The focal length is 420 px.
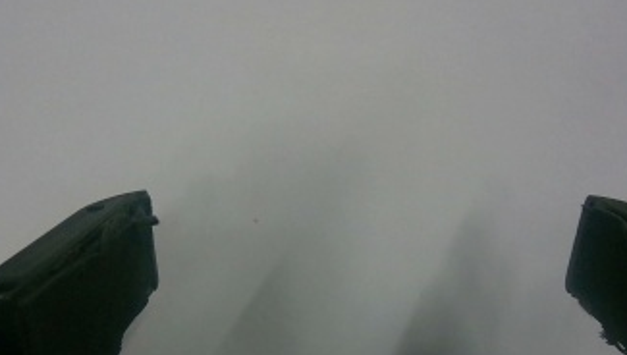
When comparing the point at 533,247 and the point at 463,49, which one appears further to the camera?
the point at 463,49

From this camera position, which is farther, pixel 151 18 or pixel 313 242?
pixel 151 18

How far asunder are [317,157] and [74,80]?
0.100 metres

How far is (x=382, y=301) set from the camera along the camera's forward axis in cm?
12.6

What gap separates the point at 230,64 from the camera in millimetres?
170

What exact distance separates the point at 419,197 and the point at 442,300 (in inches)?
1.38

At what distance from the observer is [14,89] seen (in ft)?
0.534

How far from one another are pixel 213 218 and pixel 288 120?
1.83 inches

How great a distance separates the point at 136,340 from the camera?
0.391ft

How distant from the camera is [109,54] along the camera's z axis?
0.172 m

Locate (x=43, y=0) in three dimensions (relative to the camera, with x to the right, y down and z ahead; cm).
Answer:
(-11.8, -7.7, 18.7)

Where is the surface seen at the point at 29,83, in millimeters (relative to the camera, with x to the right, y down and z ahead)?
(-109, -36, 164)

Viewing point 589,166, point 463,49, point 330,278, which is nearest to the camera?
point 330,278

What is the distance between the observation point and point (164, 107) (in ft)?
0.524

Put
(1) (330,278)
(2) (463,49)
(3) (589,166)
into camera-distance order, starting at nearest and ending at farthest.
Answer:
1. (1) (330,278)
2. (3) (589,166)
3. (2) (463,49)

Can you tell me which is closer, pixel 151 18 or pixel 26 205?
pixel 26 205

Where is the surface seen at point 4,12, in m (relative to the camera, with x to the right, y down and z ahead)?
(-0.131, -0.070, 0.183)

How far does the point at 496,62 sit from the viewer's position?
17.4 centimetres

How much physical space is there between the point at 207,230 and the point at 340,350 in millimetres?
56

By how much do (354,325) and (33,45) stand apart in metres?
0.167

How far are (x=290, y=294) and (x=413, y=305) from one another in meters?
0.038

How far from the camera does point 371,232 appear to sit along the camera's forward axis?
137mm

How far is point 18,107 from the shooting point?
0.159 meters
